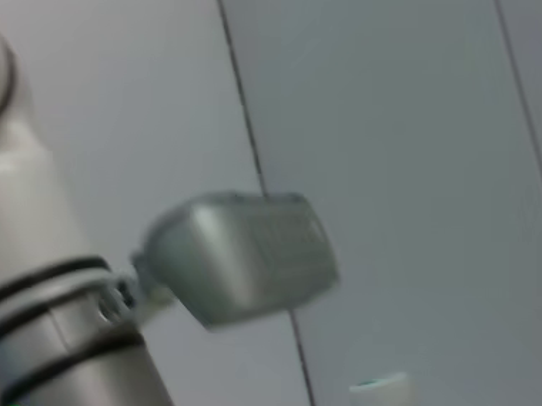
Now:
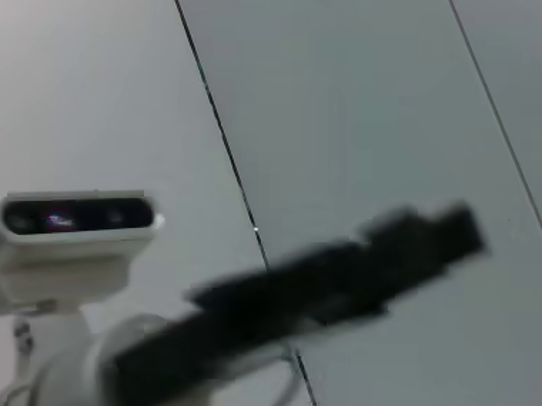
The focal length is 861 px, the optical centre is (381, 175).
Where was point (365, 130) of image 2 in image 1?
[373, 59]
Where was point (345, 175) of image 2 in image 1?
[348, 104]
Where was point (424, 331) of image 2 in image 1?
[410, 267]
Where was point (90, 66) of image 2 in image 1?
out of view
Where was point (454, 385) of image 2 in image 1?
[434, 324]
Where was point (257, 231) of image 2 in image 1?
[254, 151]
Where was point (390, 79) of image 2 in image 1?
[404, 8]
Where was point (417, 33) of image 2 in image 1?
out of view
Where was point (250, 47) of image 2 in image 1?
out of view
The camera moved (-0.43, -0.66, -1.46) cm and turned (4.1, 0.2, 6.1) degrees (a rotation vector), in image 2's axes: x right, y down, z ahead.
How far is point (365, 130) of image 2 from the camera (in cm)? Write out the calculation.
In image 1: (373, 59)
Lens distortion: small
Corrected for the turn = (373, 59) rotated by (-4.1, -0.2, -6.1) degrees = (361, 123)
Parallax in y = 123 − 130 = -7 px, too small to triangulate
Estimated depth ≈ 87.2 cm
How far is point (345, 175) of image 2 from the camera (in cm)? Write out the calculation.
In image 1: (348, 104)
Lens distortion: small
Corrected for the turn = (348, 104) rotated by (-4.1, -0.2, -6.1) degrees = (341, 170)
Parallax in y = 170 − 175 = -5 px, too small to triangulate
Estimated depth ≈ 90.6 cm
